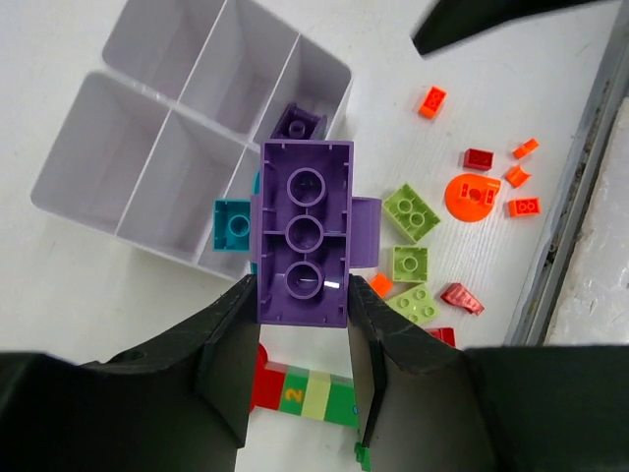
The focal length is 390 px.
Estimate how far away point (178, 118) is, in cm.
26.5
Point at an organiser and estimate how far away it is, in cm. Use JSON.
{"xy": [164, 130], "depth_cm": 25.6}
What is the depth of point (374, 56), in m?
0.380
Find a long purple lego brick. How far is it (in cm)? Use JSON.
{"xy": [305, 210], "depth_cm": 13.6}
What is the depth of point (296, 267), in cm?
13.4
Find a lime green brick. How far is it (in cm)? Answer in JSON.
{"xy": [407, 210], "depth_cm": 35.0}
